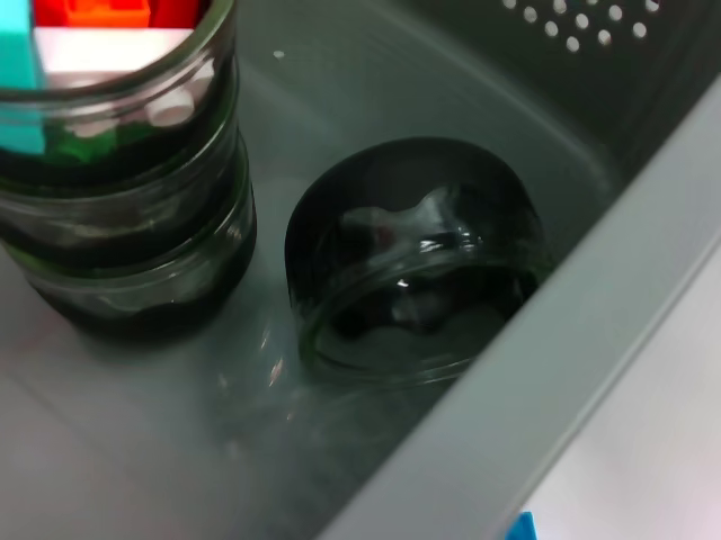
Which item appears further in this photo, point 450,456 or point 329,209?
point 329,209

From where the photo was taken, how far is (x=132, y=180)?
15.2 cm

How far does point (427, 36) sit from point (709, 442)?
0.19 metres

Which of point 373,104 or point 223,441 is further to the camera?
point 373,104

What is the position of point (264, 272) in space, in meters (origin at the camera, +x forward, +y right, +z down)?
(0.243, -0.032, -0.001)

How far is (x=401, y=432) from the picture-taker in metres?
0.22

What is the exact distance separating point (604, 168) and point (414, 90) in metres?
0.08

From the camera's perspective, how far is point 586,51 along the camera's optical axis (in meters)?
0.25

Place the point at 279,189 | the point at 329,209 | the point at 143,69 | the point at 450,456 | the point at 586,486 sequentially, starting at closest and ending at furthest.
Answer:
the point at 450,456 → the point at 143,69 → the point at 329,209 → the point at 586,486 → the point at 279,189

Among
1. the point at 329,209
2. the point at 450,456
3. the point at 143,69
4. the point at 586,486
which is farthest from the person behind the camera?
the point at 586,486

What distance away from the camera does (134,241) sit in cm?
17.3

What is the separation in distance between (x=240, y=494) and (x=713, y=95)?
17.1 centimetres

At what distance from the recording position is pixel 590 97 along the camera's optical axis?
26.2cm

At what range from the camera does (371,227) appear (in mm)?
172

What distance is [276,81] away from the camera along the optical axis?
11.21 inches

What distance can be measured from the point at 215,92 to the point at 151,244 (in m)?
0.05

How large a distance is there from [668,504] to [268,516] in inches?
4.78

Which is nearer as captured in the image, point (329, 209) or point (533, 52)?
point (329, 209)

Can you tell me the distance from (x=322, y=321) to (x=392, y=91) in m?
0.14

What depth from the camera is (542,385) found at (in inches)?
2.52

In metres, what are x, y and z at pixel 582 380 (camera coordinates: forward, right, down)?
(0.064, 0.021, 0.010)

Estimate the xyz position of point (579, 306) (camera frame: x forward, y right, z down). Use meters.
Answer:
(0.068, 0.022, 0.003)

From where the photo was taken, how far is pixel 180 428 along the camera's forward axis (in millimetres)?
216
